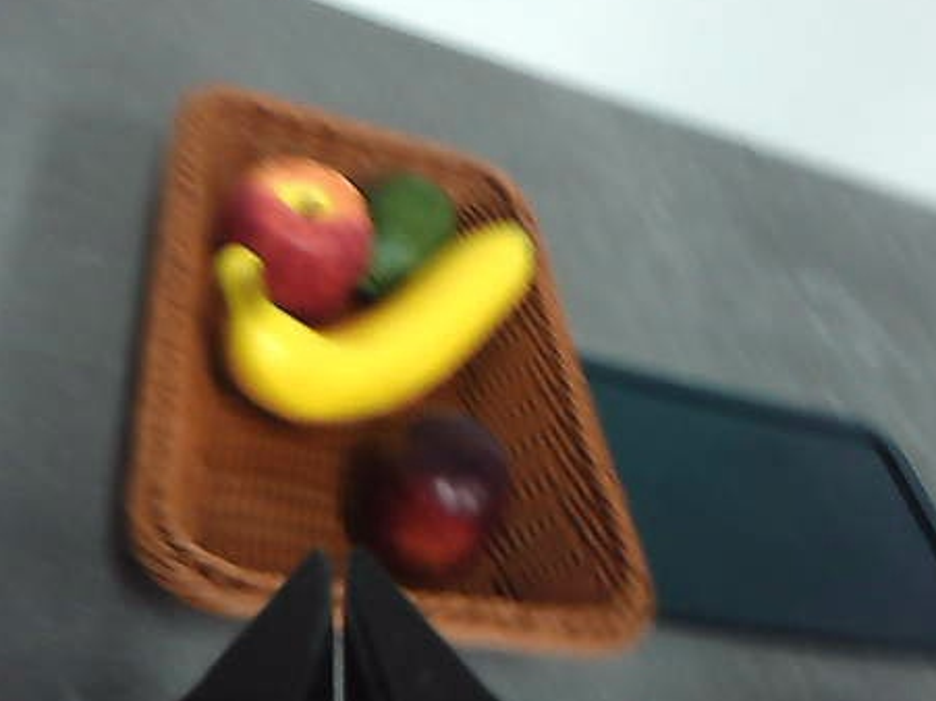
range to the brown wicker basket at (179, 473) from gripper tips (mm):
199
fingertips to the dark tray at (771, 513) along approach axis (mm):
337
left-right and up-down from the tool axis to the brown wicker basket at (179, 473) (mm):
left 54, down 77
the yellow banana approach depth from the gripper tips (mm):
267
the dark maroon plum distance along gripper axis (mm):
199
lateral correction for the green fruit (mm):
right 32
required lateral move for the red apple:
left
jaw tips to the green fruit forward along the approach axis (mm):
340
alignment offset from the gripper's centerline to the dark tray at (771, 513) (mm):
right 228, down 186
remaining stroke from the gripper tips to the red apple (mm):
282
